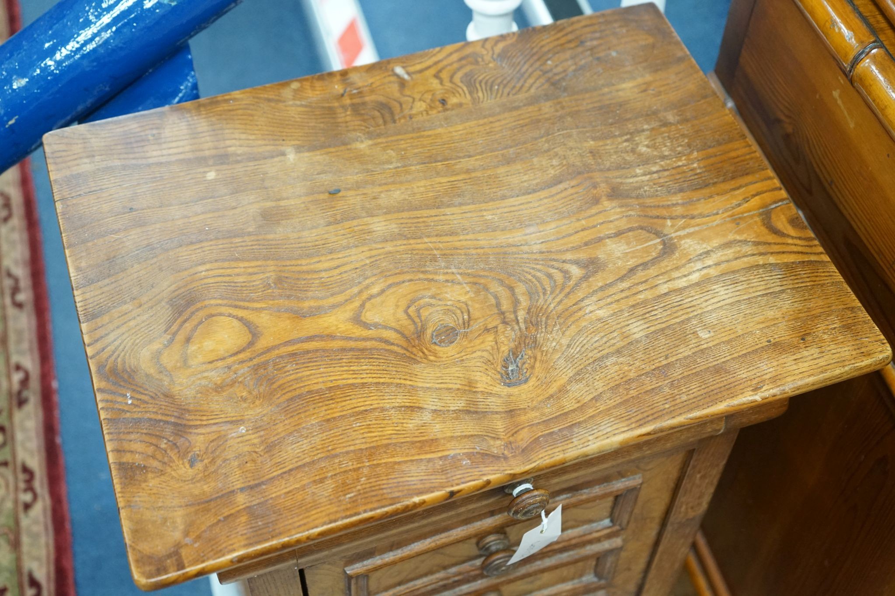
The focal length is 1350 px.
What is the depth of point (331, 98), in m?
0.80
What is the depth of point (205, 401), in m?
0.69
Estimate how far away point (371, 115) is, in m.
0.79
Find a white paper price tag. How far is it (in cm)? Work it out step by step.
Position in the image: (539, 535)
Endpoints: (507, 564), (561, 515)
Apparent size = √((561 − 507)² + (564 − 515)²) = 73 px
Actual size ≈ 4.2 cm
Distance = focal length × actual size ÷ apparent size = 1350 × 4.2 ÷ 73 = 77.7 cm
